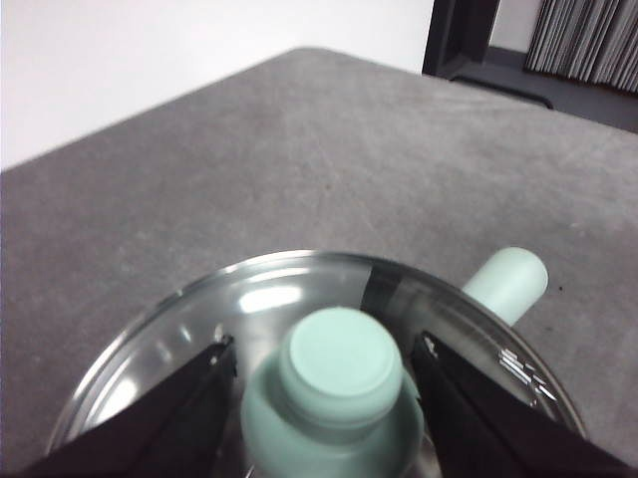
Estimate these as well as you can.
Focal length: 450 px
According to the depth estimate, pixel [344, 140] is 56.5 cm from the camera.
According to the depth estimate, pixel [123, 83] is 55.7 cm from the camera.
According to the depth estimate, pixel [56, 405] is 28.6 cm from the camera.
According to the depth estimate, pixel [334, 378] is 10.5 cm from the camera.
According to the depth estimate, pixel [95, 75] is 52.3 cm from the camera.
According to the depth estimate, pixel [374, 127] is 59.5 cm from the camera.
